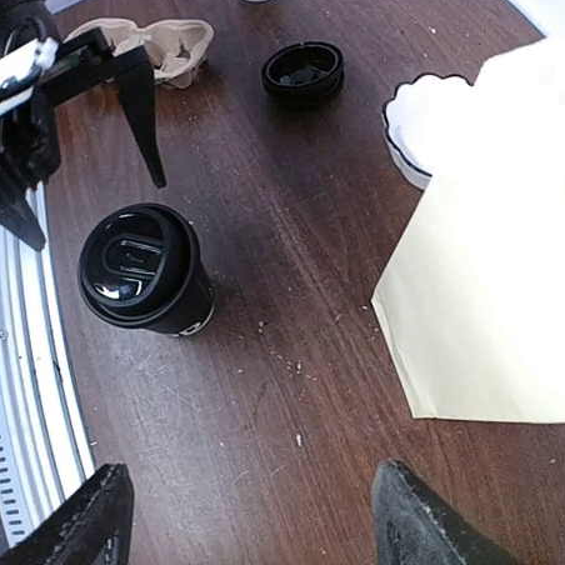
Seen from the gripper's frame, the fingertips reach the black lid near column 304, row 74 by moving 6.1 centimeters to the right, 10.2 centimeters up and 41.3 centimeters forward.
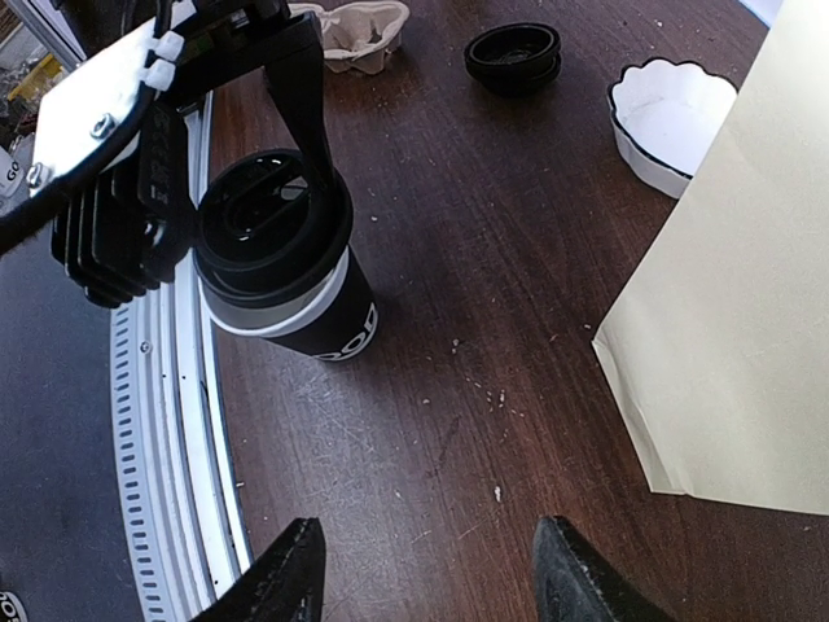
Seen from the gripper's frame, the fingertips reach the black lid near column 272, row 233 by moving 7.1 centimeters to the left, 4.0 centimeters up and 12.9 centimeters forward.
